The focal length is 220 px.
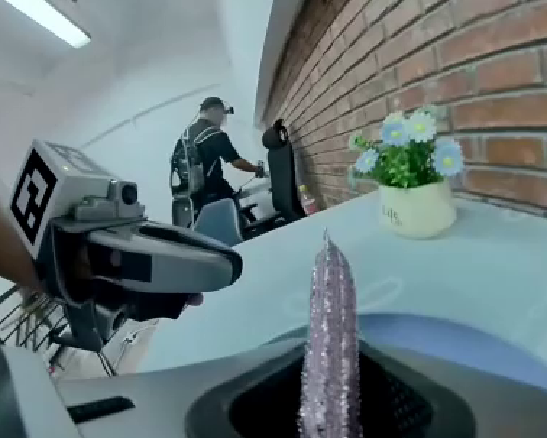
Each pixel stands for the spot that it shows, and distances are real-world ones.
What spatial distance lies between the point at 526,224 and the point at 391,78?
1.371 feet

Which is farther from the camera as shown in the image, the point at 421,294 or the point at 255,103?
the point at 255,103

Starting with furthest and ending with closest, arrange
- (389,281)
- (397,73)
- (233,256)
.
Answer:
(397,73)
(389,281)
(233,256)

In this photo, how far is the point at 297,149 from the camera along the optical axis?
1.55 meters

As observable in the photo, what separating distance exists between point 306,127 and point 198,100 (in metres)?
2.23

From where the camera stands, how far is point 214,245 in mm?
182

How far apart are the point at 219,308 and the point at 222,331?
5.8 cm

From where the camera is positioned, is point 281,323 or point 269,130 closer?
point 281,323

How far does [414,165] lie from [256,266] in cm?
30.6

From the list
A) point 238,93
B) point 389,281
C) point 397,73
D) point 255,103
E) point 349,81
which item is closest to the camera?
point 389,281

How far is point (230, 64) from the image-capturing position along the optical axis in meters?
2.69

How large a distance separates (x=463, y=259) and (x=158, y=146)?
11.034 feet

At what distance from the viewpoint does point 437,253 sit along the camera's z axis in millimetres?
215

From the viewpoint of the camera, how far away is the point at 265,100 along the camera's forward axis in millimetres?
1829

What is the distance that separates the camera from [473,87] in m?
0.22

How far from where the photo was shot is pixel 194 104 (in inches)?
109.27

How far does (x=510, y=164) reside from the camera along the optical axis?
0.20 m

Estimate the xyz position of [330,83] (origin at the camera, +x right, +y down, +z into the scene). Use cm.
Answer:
(17.9, -49.2, 70.6)

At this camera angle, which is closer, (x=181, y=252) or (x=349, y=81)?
(x=181, y=252)

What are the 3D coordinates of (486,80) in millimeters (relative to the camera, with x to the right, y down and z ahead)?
(296, -223, 197)

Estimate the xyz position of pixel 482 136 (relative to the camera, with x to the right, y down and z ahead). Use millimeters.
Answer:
(324, -146, 241)

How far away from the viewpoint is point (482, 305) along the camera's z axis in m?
0.12

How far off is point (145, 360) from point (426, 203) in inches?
17.19
